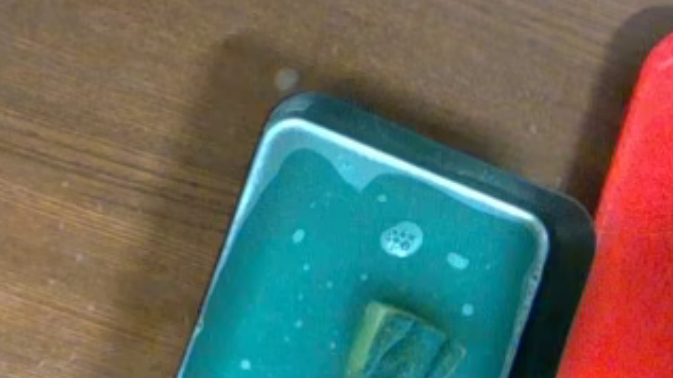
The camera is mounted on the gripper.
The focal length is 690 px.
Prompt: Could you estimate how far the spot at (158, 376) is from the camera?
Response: It's roughly 13.6in from the lens.

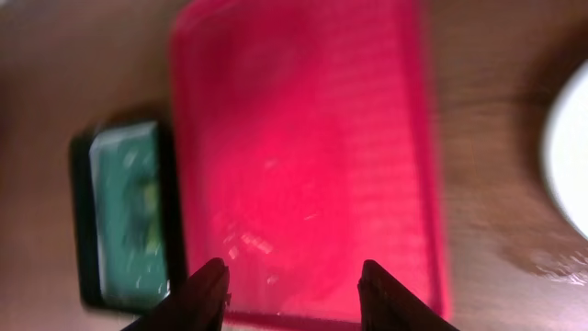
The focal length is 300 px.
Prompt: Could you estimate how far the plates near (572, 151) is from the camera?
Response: It's roughly 9.4in from the lens.

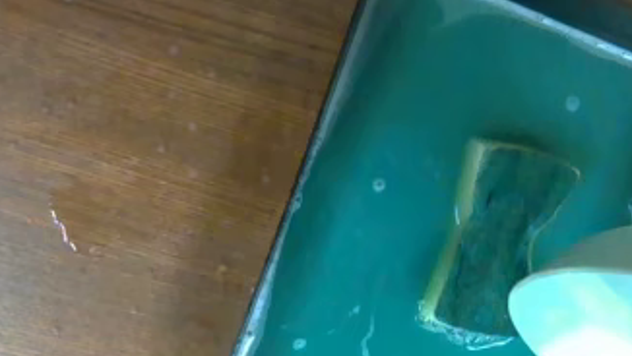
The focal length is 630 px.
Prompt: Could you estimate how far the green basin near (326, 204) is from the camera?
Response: It's roughly 12.4in from the lens.

